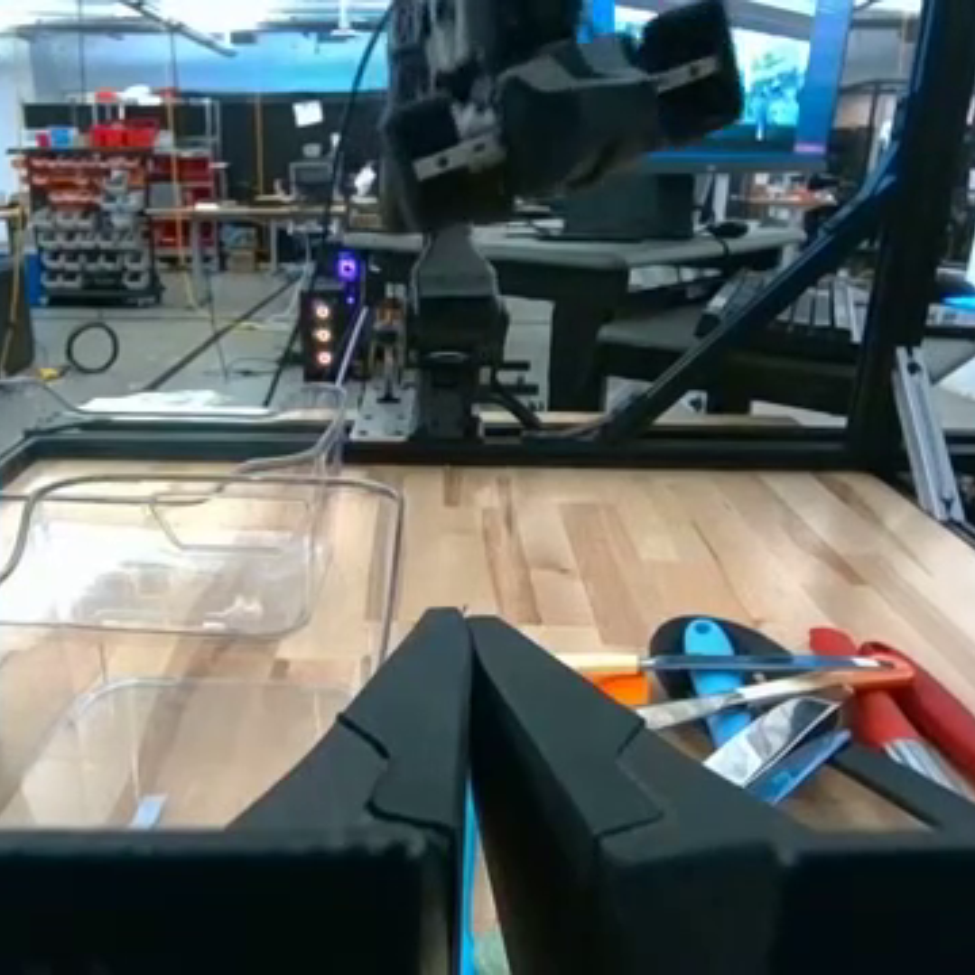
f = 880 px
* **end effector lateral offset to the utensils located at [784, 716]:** Right by 15.9cm.
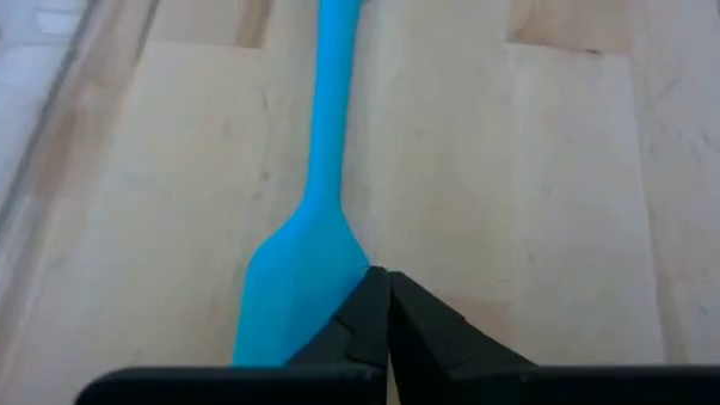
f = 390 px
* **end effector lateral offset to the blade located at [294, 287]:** Left by 2.5cm.
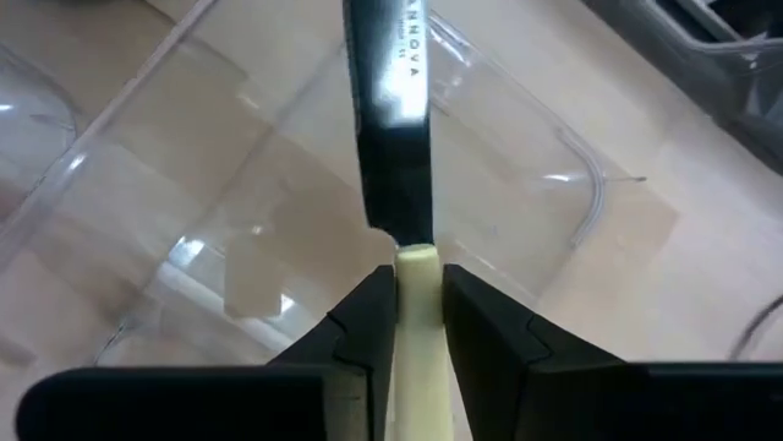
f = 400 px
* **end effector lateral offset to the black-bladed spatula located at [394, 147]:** Left by 1.0cm.
